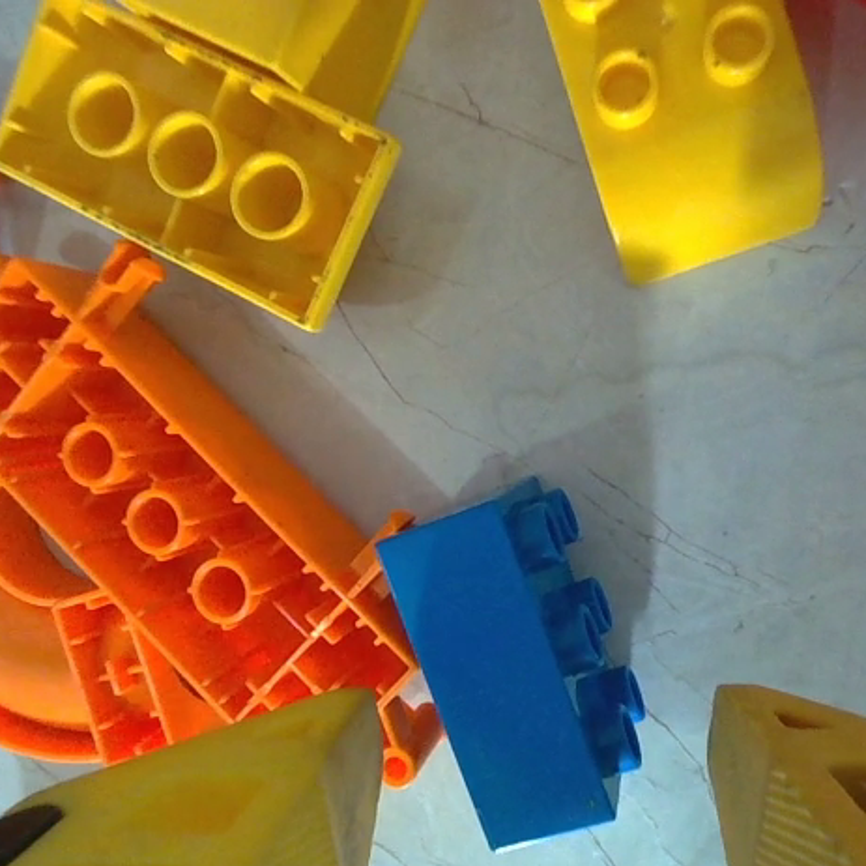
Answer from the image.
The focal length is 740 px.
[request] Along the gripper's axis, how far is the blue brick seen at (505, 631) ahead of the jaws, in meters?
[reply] The forward offset of the blue brick seen at (505, 631) from the gripper's fingertips along the approach axis is 0.013 m.
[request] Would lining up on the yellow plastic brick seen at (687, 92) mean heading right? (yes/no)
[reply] yes
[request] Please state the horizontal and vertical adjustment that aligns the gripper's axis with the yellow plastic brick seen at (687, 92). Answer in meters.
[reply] Aligning the claw with the yellow plastic brick seen at (687, 92) in the gripper's frame takes 0.020 m to the right and 0.072 m up.
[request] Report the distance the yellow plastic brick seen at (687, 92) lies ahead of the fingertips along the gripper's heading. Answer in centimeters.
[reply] Measured along the approach axis, the fingertips are short of the yellow plastic brick seen at (687, 92) by 4.7 cm.
